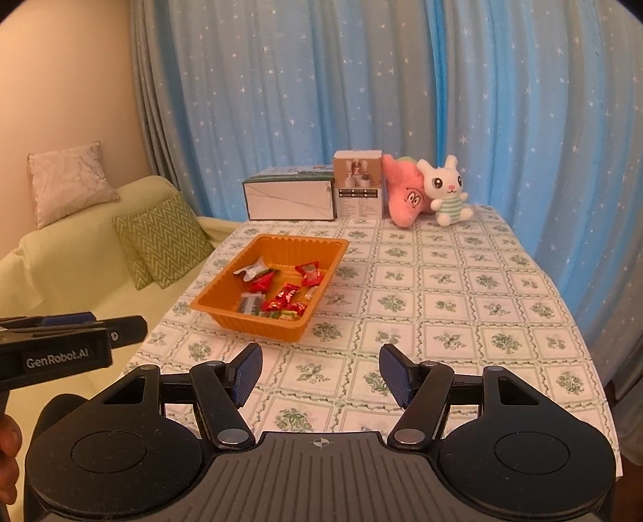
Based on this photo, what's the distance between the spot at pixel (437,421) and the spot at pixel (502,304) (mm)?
539
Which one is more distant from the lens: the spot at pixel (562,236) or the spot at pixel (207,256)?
spot at pixel (207,256)
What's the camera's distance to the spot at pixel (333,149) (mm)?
1138
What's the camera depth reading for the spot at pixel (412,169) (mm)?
778
